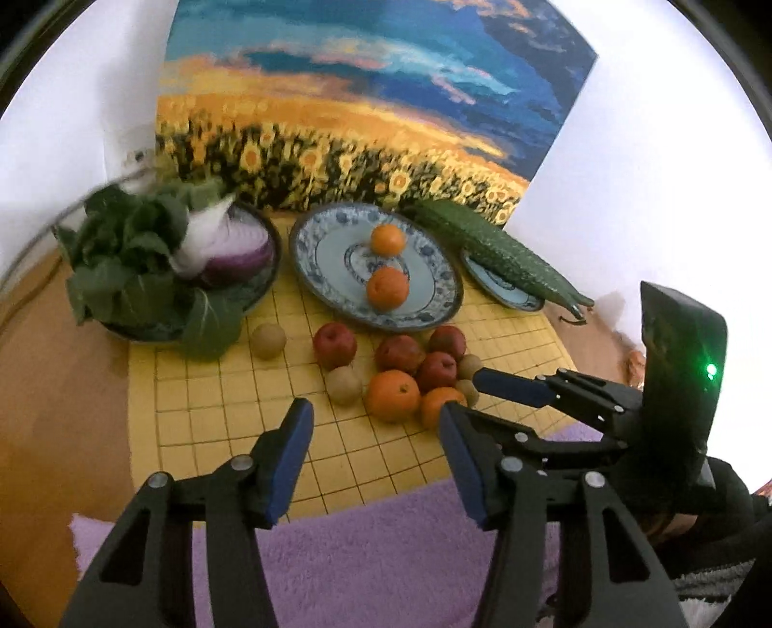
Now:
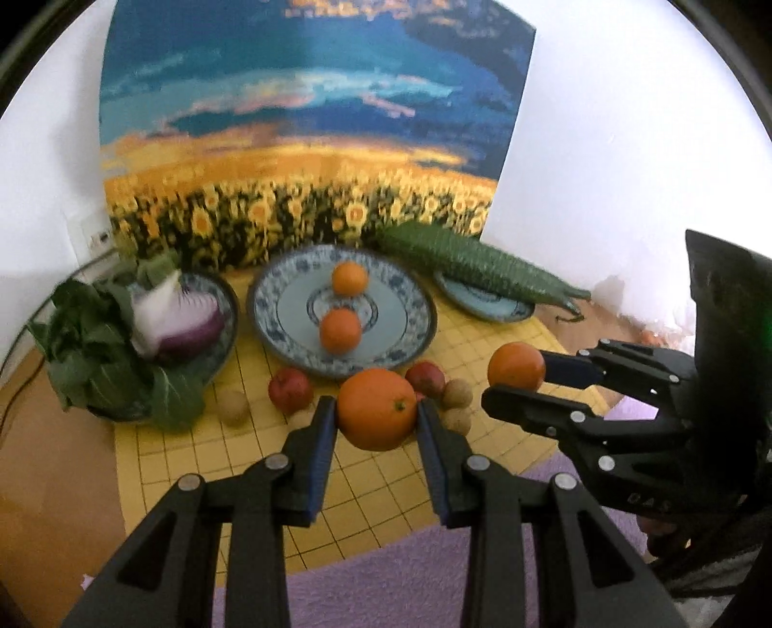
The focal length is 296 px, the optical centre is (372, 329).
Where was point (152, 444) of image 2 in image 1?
[173, 369]
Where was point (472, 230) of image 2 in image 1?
[497, 220]
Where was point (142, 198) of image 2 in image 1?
[195, 122]
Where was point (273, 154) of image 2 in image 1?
[338, 108]
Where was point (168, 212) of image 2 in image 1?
[219, 140]
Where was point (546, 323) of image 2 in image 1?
[551, 320]
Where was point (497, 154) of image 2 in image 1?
[535, 158]
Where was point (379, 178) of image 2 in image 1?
[428, 154]
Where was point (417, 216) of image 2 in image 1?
[452, 196]
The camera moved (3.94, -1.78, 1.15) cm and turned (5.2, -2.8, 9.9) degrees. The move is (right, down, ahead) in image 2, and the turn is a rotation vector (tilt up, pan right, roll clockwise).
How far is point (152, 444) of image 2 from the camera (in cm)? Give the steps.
Same point in image 1: (173, 369)
Lens distortion: too large to triangulate
Depth ≈ 15.7 cm
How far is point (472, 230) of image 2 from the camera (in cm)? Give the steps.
Same point in image 1: (497, 220)
Lens distortion: too large to triangulate
Depth ≈ 41.8 cm
